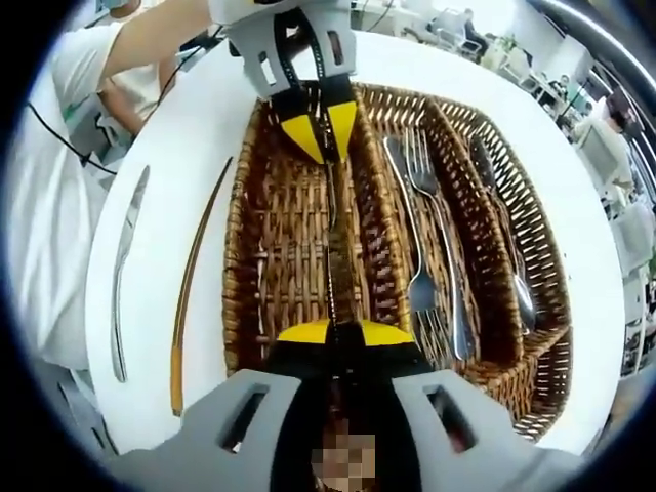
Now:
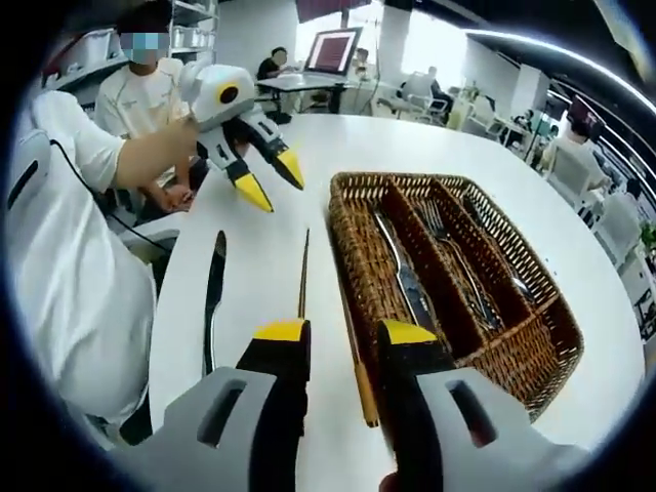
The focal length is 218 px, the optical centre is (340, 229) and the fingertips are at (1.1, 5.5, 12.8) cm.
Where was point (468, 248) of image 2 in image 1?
[462, 215]
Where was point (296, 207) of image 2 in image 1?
[229, 129]
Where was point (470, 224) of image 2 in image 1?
[473, 179]
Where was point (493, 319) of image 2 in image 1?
[463, 340]
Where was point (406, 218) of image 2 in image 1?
[361, 149]
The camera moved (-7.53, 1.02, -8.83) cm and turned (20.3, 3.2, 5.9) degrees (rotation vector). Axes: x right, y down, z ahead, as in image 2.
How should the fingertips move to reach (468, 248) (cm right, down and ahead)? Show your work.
Match in image 1: (462, 215)
Lens distortion: too large to triangulate
Depth ≈ 24.7 cm
Right of the camera ≈ 16.6 cm
Down from the camera ≈ 2.5 cm
From the fingertips = (right, down, depth) − fingertips = (16.6, 2.5, 24.7) − (1.1, 5.5, 12.8) = (15.5, -3.0, 11.9) cm
Between the fingers? no
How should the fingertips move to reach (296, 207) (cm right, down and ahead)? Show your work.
Match in image 1: (229, 129)
Lens distortion: too large to triangulate
Depth ≈ 29.7 cm
Right of the camera = (x − centre x) × depth ÷ focal length = (296 − 340) × 29.7 ÷ 218 = -6.0 cm
Down from the camera = (y − centre y) × depth ÷ focal length = (207 − 229) × 29.7 ÷ 218 = -3.0 cm
From the fingertips = (right, down, depth) − fingertips = (-6.0, -3.0, 29.7) − (1.1, 5.5, 12.8) = (-7.1, -8.5, 16.9) cm
Between the fingers? no
